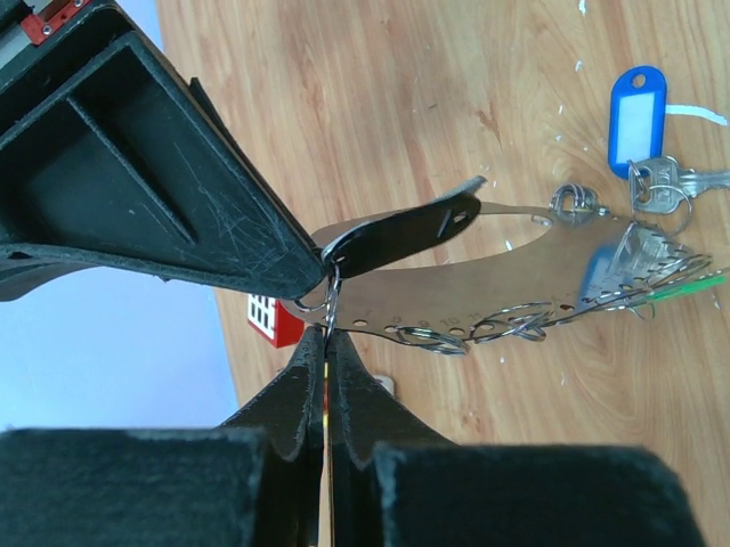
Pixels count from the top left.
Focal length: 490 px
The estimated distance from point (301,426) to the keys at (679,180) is 8 inches.
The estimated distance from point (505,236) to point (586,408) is 4 inches.
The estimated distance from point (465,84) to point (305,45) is 7 inches.
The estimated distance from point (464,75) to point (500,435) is 9 inches.
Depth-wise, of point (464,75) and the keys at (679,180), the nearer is the keys at (679,180).
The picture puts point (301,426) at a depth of 3 inches.
